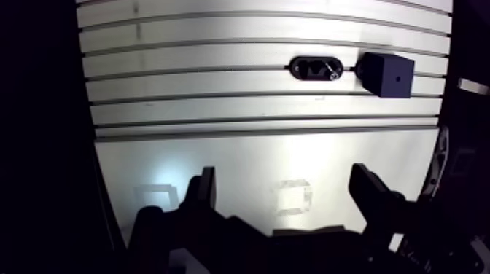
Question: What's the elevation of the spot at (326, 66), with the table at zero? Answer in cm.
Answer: 1.5 cm.

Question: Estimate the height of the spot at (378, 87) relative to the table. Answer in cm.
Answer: 5.8 cm.

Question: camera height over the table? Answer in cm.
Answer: 50.6 cm.

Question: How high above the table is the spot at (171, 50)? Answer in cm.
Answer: 0.0 cm.

